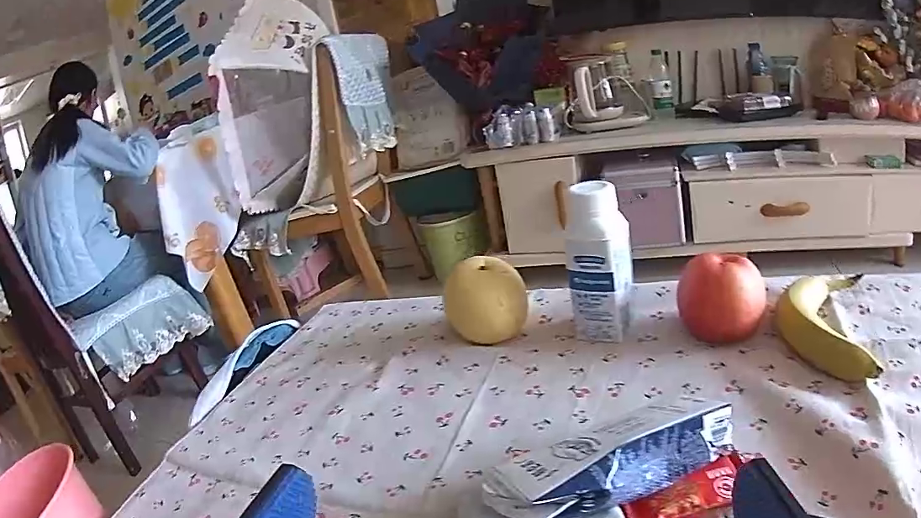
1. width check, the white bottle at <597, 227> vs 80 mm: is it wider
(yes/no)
No.
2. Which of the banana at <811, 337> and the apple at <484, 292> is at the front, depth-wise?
The banana.
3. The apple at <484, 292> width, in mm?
Approximately 77 mm.
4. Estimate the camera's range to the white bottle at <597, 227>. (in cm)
Approximately 40.7 cm.
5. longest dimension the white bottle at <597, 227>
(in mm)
Approximately 140 mm.
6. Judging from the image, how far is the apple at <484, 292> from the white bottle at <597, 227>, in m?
Approximately 0.119 m.
